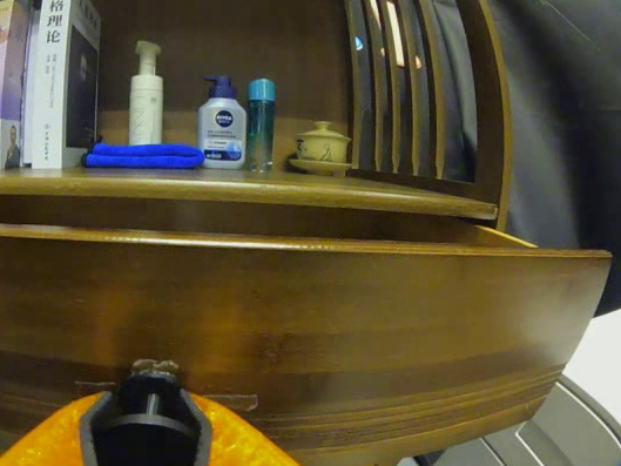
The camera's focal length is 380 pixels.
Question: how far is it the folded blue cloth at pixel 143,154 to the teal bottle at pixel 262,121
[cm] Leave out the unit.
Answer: 17.4

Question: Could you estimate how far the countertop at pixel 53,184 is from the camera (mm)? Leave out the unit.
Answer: 222

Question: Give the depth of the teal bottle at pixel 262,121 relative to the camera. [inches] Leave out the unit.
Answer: 19.7

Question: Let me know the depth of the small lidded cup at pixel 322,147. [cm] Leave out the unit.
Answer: 53.0

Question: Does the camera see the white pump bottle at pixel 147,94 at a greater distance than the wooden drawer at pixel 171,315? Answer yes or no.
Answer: yes

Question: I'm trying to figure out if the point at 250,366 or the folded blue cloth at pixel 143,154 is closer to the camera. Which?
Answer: point at 250,366

